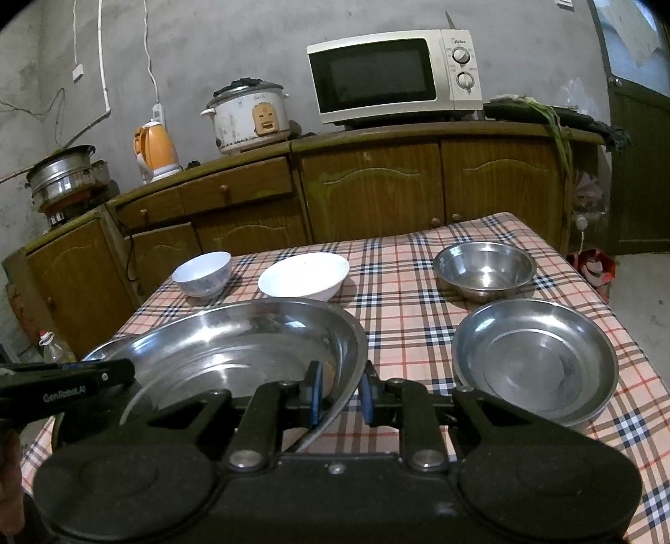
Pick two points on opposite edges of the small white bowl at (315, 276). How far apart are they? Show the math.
True span ≈ 14.1 cm
Edges: (264, 271), (344, 278)
Apparent span = √((344 − 264)² + (278 − 271)²) = 80 px
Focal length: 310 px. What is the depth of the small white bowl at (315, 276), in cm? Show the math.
Depth = focal length × true span ÷ apparent span = 310 × 14.1 ÷ 80 = 54.6 cm
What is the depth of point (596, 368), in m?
0.26
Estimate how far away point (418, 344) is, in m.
0.39
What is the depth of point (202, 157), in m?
1.27
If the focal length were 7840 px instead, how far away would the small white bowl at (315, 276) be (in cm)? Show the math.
Depth = focal length × true span ÷ apparent span = 7840 × 14.1 ÷ 80 = 1381.8 cm
